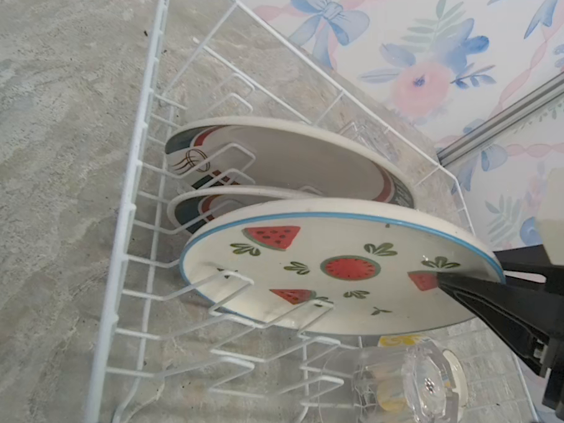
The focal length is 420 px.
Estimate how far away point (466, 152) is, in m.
1.009
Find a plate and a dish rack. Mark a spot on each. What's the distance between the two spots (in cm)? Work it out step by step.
Plate: at (358, 254), depth ~ 23.8 cm
Dish rack: at (209, 384), depth ~ 31.5 cm
Offset in the image plane ~ 14.5 cm
Depth offset = 31.5 - 23.8 = 7.7 cm
Distance = sqrt(offset in the image plane**2 + depth offset**2) = sqrt(14.5**2 + 7.7**2) = 16.4 cm
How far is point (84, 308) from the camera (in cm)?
27.5
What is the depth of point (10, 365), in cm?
23.4
